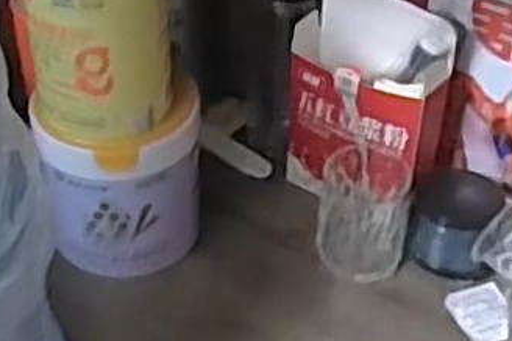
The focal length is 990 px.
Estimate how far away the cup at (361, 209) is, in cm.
78.5
